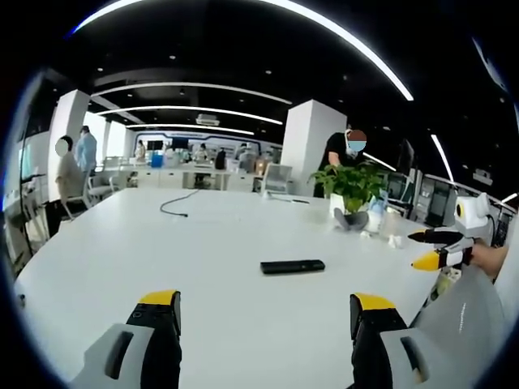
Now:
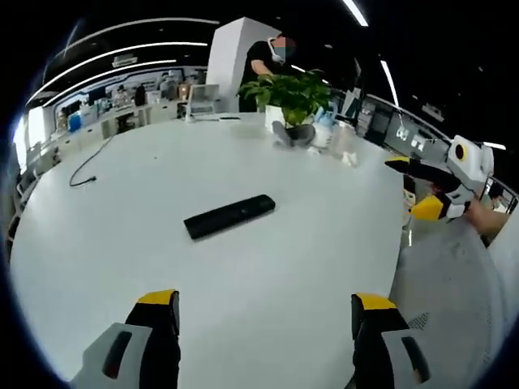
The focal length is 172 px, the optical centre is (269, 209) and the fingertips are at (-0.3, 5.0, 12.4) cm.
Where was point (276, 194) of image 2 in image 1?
[328, 261]
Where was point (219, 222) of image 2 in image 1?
[285, 268]
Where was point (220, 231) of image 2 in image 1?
[284, 275]
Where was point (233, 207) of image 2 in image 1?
[296, 262]
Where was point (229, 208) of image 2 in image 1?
[293, 262]
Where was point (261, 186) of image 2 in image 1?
[318, 255]
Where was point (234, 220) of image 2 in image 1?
[296, 270]
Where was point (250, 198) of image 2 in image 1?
[308, 260]
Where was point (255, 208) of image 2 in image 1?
[310, 266]
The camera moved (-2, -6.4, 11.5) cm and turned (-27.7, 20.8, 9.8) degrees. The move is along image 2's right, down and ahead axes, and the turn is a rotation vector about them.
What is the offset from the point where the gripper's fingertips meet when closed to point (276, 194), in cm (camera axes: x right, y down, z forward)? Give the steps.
Same point in image 1: (328, 261)
Lens distortion: too large to triangulate
Estimated depth ~ 33.9 cm
Right of the camera = (x - centre x) * depth / focal length = (276 - 269) * 33.9 / 172 = 1.4 cm
Down from the camera = (y - centre y) * depth / focal length = (194 - 209) * 33.9 / 172 = -3.0 cm
Offset = (right, down, depth) - fingertips = (1.4, -3.0, 33.9) - (-0.3, 5.0, 12.4) = (1.7, -8.0, 21.5) cm
Between the fingers? no
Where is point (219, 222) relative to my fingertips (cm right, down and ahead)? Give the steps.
Same point in image 1: (285, 268)
Lens distortion: too large to triangulate
Estimated depth ~ 24.4 cm
Right of the camera ~ -7.3 cm
Down from the camera ~ 1.9 cm
Offset = (right, down, depth) - fingertips = (-7.3, 1.9, 24.4) - (-0.3, 5.0, 12.4) = (-7.0, -3.1, 12.0) cm
Between the fingers? no
